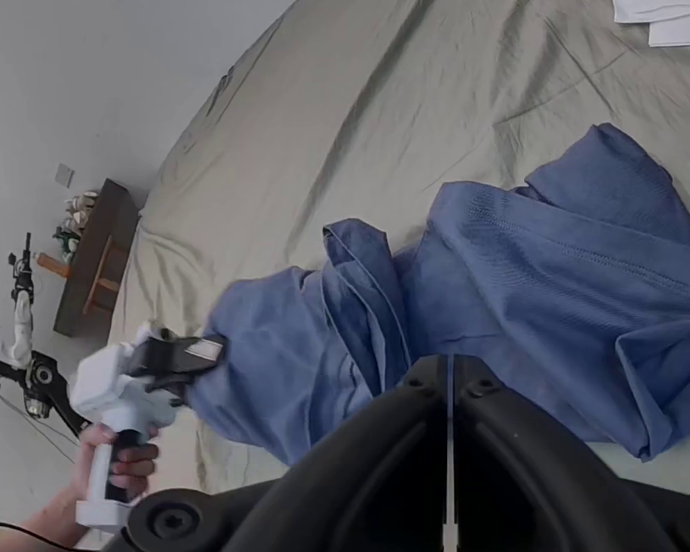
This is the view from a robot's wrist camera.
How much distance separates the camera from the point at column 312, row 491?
roughly 6.2 cm
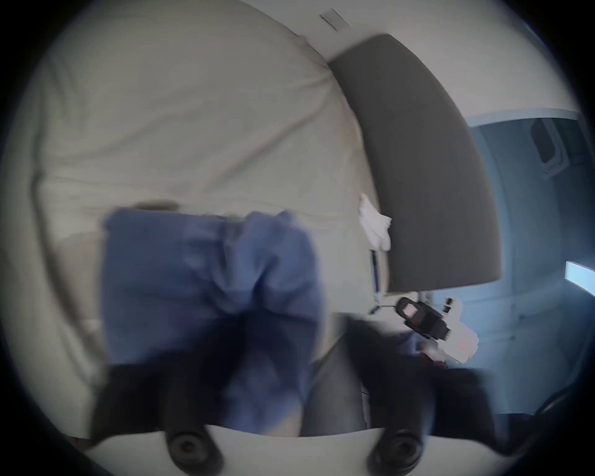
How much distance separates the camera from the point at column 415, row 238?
roughly 57.1 cm
